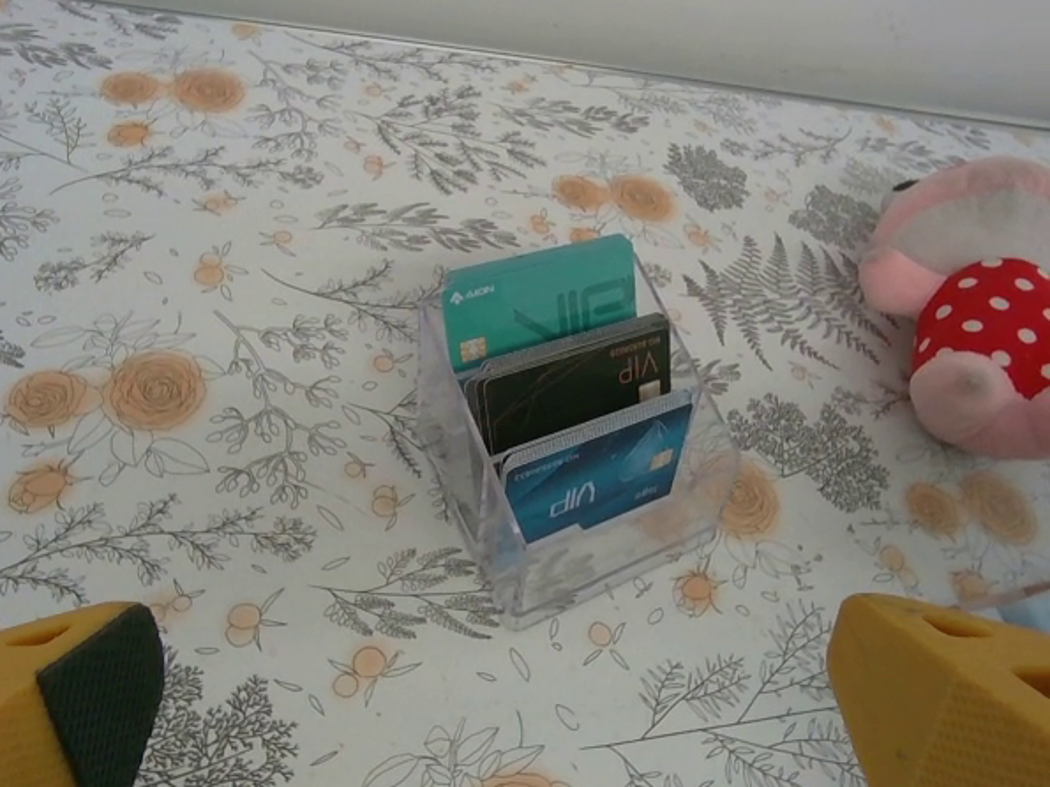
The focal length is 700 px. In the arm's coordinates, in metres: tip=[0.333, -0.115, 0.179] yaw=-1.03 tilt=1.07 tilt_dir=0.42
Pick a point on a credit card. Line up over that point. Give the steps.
Credit card: at (530, 399)
Where the gripper would land: (383, 770)
Offset right in the picture ≈ 0.042 m
Offset up in the picture ≈ 0.118 m
Picture right, in the arm's axes = (cos(yaw), sin(yaw)) = (cos(-1.03), sin(-1.03)) = (0.515, -0.857)
Picture up, in the arm's axes = (-sin(yaw), cos(yaw)) = (0.857, 0.515)
Move = offset right × picture right + offset up × picture up = 0.042 × (0.515, -0.857) + 0.118 × (0.857, 0.515) = (0.123, 0.025) m
New position = tip + move = (0.333, -0.115) + (0.123, 0.025) = (0.456, -0.090) m
Distance to move = √(0.123² + 0.025²) = 0.126 m
Lined up to begin with (within 0.02 m)? 0.126 ≥ 0.02, so no
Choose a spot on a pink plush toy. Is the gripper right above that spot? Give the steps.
Pink plush toy: at (957, 258)
Where the gripper would land: (383, 770)
Offset right in the picture ≈ 0.286 m
Offset up in the picture ≈ 0.239 m
Picture right, in the arm's axes = (cos(yaw), sin(yaw)) = (cos(-1.03), sin(-1.03)) = (0.515, -0.857)
Picture up, in the arm's axes = (-sin(yaw), cos(yaw)) = (0.857, 0.515)
Move = offset right × picture right + offset up × picture up = 0.286 × (0.515, -0.857) + 0.239 × (0.857, 0.515) = (0.352, -0.122) m
New position = tip + move = (0.333, -0.115) + (0.352, -0.122) = (0.685, -0.237) m
Distance to move = √(0.352² + (-0.122)²) = 0.373 m
Lined up (within 0.02 m)? 0.373 ≥ 0.02, so no
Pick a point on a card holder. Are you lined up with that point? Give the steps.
Card holder: at (546, 576)
Where the gripper would land: (383, 770)
Offset right in the picture ≈ 0.057 m
Offset up in the picture ≈ 0.066 m
Picture right, in the arm's axes = (cos(yaw), sin(yaw)) = (cos(-1.03), sin(-1.03)) = (0.515, -0.857)
Picture up, in the arm's axes = (-sin(yaw), cos(yaw)) = (0.857, 0.515)
Move = offset right × picture right + offset up × picture up = 0.057 × (0.515, -0.857) + 0.066 × (0.857, 0.515) = (0.086, -0.015) m
New position = tip + move = (0.333, -0.115) + (0.086, -0.015) = (0.419, -0.130) m
Distance to move = √(0.086² + (-0.015)²) = 0.087 m
Lined up (within 0.02 m)? 0.087 ≥ 0.02, so no
